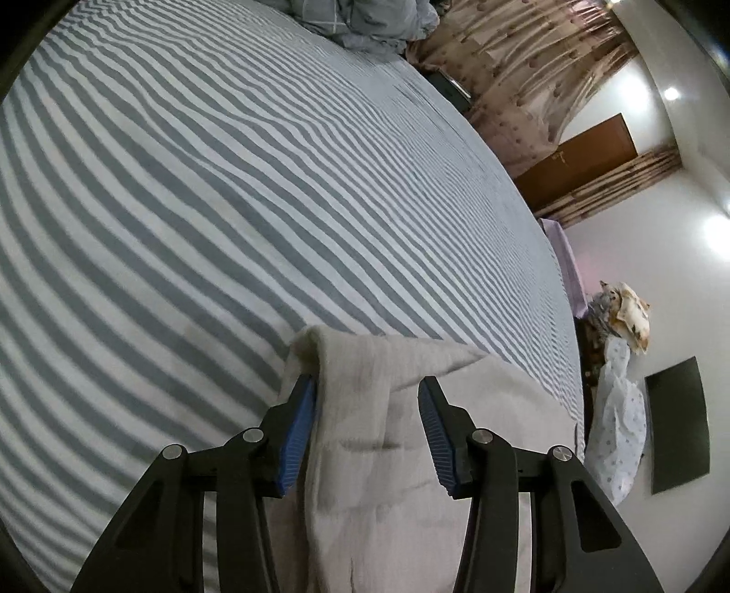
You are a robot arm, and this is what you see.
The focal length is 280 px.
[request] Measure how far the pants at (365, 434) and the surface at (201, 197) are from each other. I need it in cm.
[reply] Estimated: 16.6 centimeters.
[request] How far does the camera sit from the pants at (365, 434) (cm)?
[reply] Its depth is about 14.0 centimeters.
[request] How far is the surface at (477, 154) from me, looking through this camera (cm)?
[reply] 69.9 centimeters.
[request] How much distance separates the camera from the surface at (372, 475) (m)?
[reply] 0.141 meters, roughly.
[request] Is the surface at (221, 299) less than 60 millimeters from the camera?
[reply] no
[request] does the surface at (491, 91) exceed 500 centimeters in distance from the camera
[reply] no
